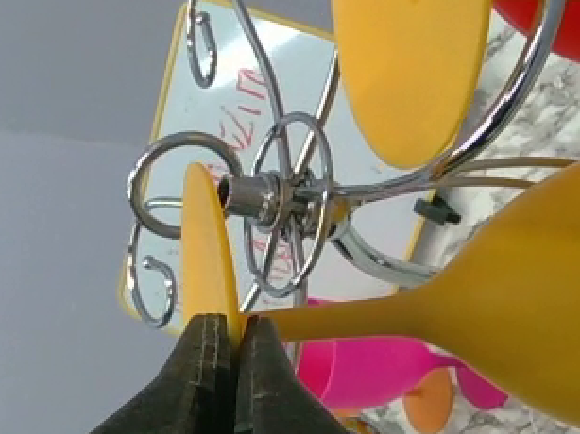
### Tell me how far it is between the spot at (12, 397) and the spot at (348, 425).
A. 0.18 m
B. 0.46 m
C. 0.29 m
B. 0.46 m

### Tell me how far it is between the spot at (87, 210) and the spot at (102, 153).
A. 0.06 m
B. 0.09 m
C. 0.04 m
B. 0.09 m

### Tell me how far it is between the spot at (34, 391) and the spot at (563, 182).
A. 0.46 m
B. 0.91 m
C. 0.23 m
B. 0.91 m

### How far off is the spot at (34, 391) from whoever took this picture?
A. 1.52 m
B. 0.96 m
B. 0.96 m

